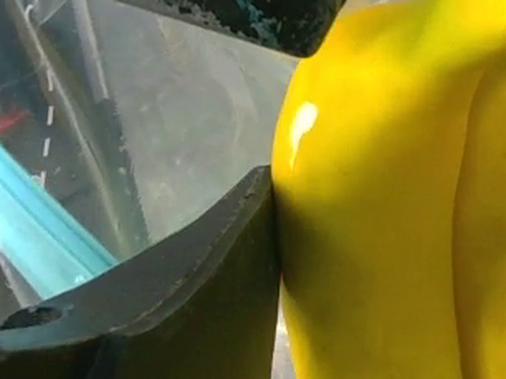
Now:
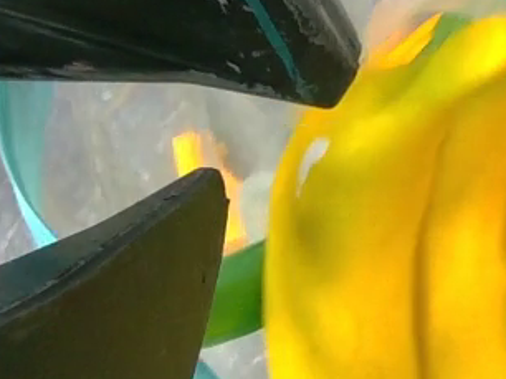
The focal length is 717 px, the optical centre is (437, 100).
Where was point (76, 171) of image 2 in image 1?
[231, 125]
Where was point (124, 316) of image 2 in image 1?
on the gripper
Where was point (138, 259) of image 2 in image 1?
on the gripper
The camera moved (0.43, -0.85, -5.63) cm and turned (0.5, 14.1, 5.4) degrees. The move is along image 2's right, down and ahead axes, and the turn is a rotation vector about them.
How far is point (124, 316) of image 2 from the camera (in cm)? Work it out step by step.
Same point in image 1: it moves with the camera, so can't triangulate
Estimated depth ≈ 10.0 cm
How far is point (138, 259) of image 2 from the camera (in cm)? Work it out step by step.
Same point in image 1: it moves with the camera, so can't triangulate
Estimated depth ≈ 10.4 cm
